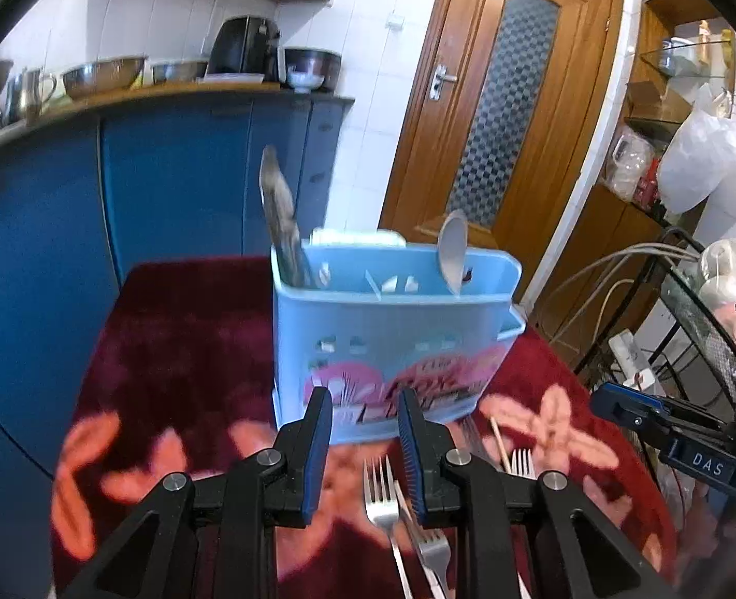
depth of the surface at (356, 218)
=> 66.0 in
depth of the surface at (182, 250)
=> 26.4 in
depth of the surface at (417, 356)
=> 7.7 in
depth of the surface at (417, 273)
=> 9.3 in
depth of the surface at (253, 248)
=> 41.0 in
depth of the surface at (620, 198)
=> 35.2 in
